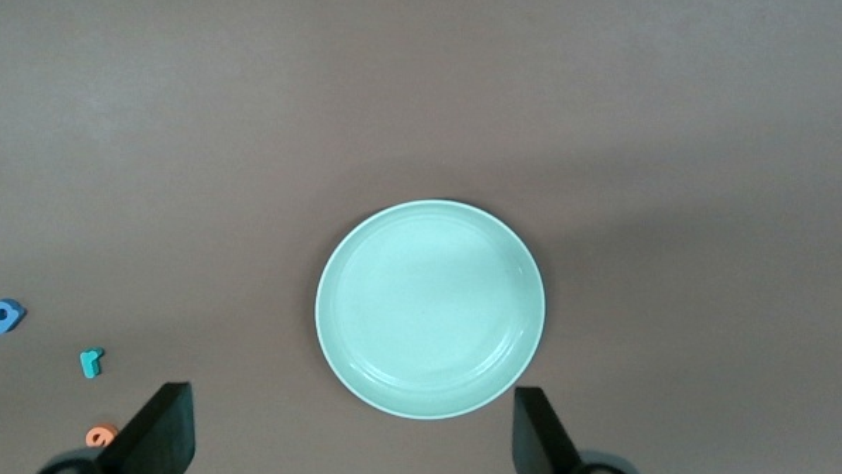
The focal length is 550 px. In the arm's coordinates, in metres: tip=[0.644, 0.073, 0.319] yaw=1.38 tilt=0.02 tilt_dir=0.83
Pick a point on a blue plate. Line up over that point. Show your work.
Blue plate: pixel (429, 299)
Spot straight below the gripper: (372, 226)
Offset right in the picture ≈ 0.048 m
Offset up in the picture ≈ -0.071 m
Picture right, in the arm's axes = (cos(yaw), sin(yaw)) = (cos(1.38), sin(1.38)) = (0.190, 0.982)
Picture up, in the arm's axes = (-sin(yaw), cos(yaw)) = (-0.982, 0.190)
Move = offset right * picture right + offset up * picture up = 0.048 * (0.190, 0.982) + (-0.071) * (-0.982, 0.190) = (0.079, 0.034) m
New position = tip + move = (0.644, 0.073) + (0.079, 0.034) = (0.723, 0.107) m
Length of the move = sqrt(0.079^2 + 0.034^2) = 0.086 m
Already lined up (within 0.02 m)? 0.086 >= 0.02, so no
